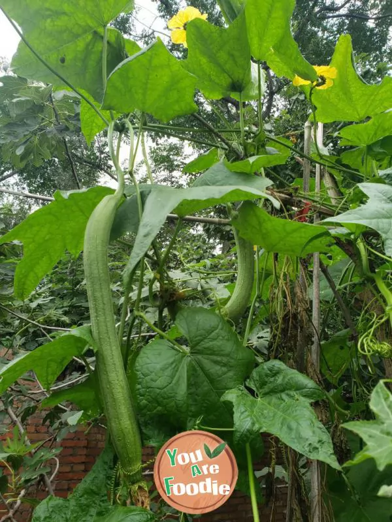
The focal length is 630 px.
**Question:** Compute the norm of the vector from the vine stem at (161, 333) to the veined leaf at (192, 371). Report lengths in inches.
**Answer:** ~3.2 inches

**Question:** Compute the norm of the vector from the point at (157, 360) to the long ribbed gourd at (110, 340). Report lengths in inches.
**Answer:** ~4.2 inches

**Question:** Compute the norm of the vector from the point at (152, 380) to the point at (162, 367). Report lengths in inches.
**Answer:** ~1.1 inches

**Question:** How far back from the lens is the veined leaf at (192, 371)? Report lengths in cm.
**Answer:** Around 103.8 centimeters.

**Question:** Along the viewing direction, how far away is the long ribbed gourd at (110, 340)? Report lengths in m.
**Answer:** Maybe 0.957 meters.

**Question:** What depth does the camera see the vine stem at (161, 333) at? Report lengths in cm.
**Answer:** The camera is 104.6 centimeters from the vine stem at (161, 333).

